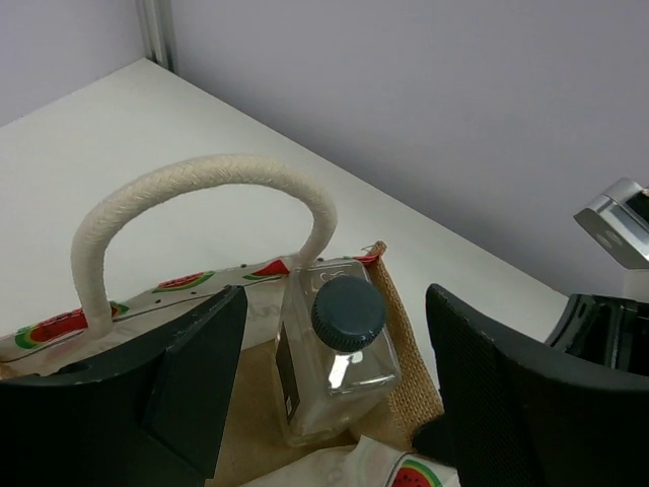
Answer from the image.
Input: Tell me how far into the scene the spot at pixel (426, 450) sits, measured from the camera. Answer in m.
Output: Close to 0.215 m.
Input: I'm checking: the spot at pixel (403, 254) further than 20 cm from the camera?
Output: Yes
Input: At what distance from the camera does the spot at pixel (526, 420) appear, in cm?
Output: Around 7.0 cm.
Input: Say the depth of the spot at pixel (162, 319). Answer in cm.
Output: It's 22.2 cm away.
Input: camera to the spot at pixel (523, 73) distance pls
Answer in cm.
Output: The spot at pixel (523, 73) sits about 35.2 cm away.
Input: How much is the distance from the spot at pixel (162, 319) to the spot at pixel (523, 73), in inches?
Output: 14.0 in or so.
